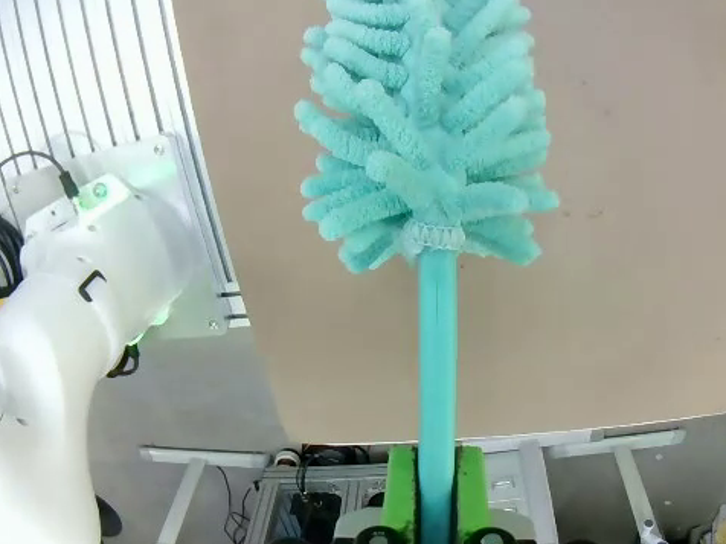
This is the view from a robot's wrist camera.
Which is the more distant of point (125, 19) and point (174, 450)?
point (174, 450)
whats closer to the camera point (128, 305) or point (391, 218)
point (391, 218)
Ranking point (583, 422) and point (250, 416) by distance from the camera, which comes out farther?
point (250, 416)
How far would I have to move to get from point (250, 416) to point (174, 450) in a straight line? A rough figure will do.
roughly 38 cm
